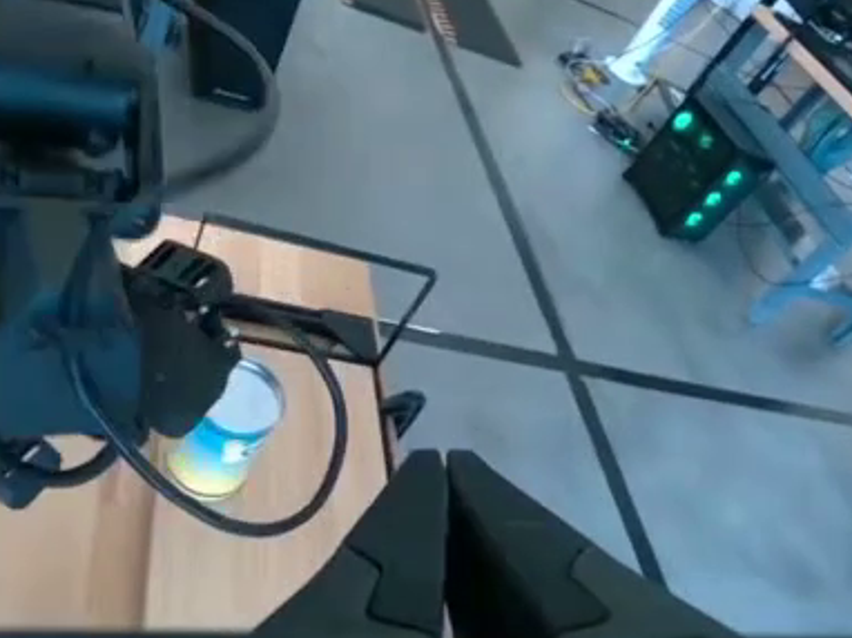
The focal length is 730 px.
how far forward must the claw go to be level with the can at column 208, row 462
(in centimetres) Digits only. 36.5
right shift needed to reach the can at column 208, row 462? No.
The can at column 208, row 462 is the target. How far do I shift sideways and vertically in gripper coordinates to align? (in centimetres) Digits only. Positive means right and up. (-12.2, -19.1)
